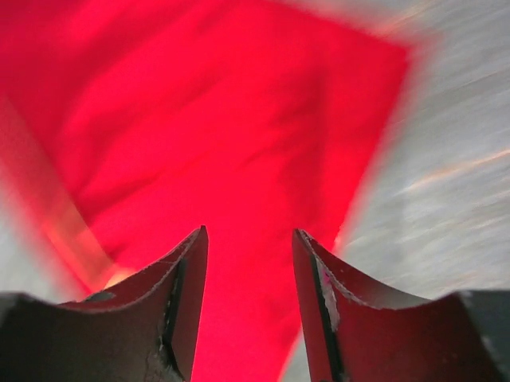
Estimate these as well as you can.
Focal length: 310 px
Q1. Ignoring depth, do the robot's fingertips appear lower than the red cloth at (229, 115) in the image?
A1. Yes.

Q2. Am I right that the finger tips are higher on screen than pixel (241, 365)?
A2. Yes.

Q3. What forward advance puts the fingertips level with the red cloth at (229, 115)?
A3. Looks like 10 centimeters.

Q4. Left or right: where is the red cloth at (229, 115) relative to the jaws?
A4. left

